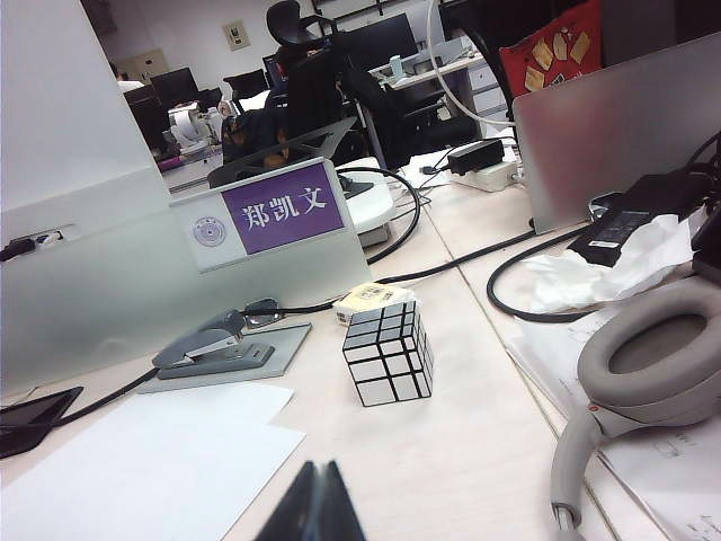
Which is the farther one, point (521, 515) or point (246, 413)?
point (246, 413)

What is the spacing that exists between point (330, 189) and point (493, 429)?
32.6cm

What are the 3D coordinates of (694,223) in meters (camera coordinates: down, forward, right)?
(-0.043, 0.486, 0.309)

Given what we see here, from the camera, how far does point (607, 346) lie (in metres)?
0.327

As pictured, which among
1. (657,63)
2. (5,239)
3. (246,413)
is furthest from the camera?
(5,239)

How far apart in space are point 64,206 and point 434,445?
2.076 ft

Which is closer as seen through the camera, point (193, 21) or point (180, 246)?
point (180, 246)

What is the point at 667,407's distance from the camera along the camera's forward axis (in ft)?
0.913

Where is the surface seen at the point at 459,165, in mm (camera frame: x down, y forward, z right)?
(-168, 831, 149)

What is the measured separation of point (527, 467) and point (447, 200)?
0.592 meters

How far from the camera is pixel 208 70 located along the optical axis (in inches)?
259.80

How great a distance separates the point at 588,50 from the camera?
62.2cm

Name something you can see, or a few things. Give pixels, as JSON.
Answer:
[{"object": "mirror cube", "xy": [389, 353]}]

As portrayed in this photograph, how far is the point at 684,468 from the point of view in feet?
0.905

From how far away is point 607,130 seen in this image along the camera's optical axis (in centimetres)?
57.7

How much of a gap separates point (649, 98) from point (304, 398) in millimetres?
483

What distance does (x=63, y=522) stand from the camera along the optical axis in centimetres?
39.9

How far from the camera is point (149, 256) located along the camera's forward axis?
0.603 meters
